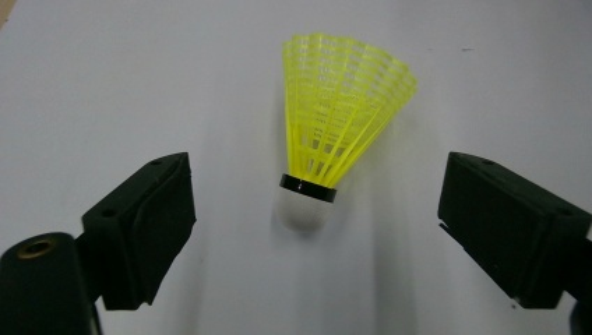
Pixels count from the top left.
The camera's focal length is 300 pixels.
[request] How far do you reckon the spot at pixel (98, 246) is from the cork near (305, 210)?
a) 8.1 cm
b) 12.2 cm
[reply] a)
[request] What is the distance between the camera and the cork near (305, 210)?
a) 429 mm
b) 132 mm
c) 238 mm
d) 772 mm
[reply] b)
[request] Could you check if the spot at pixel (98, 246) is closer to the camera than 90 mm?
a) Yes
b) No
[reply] a)
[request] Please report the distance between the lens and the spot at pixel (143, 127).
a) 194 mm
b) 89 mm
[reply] a)
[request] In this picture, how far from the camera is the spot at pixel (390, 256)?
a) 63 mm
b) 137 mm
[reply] b)
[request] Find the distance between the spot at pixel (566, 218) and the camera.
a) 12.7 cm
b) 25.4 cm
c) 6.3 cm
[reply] c)
